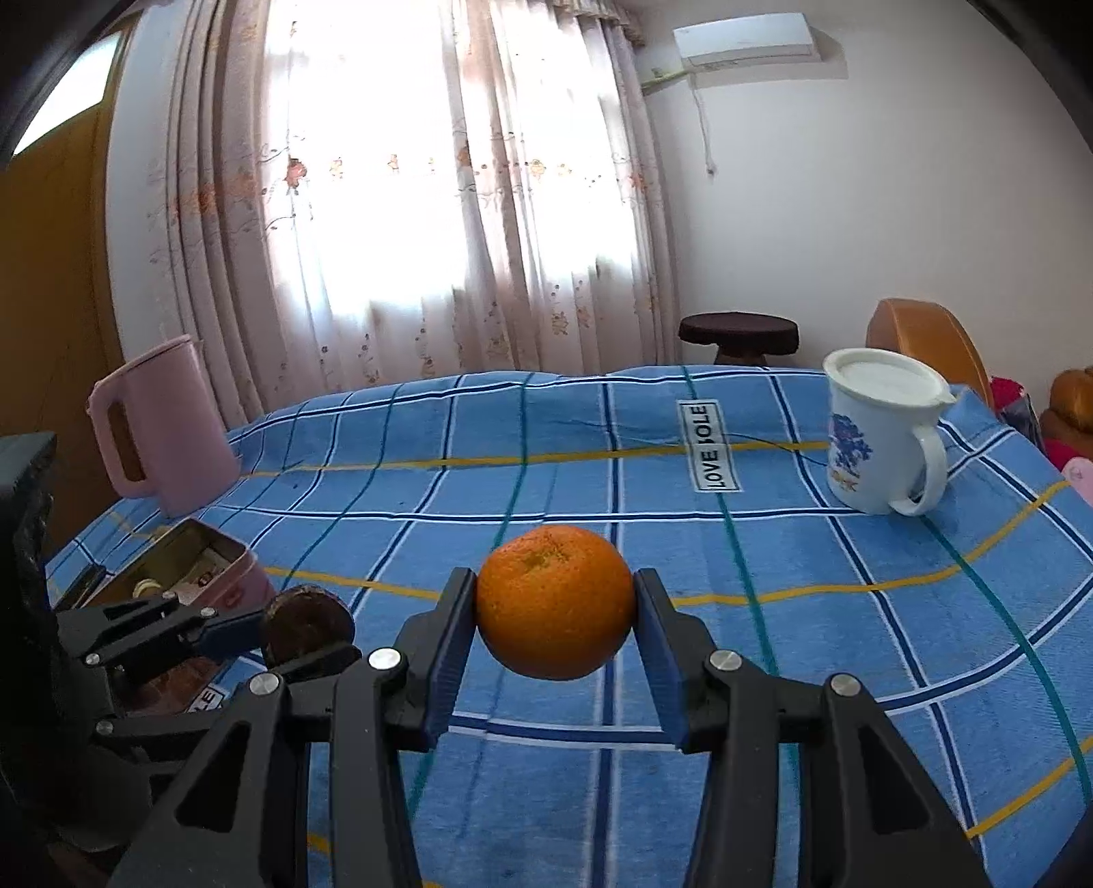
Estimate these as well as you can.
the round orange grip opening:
4 cm.
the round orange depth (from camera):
10 cm.
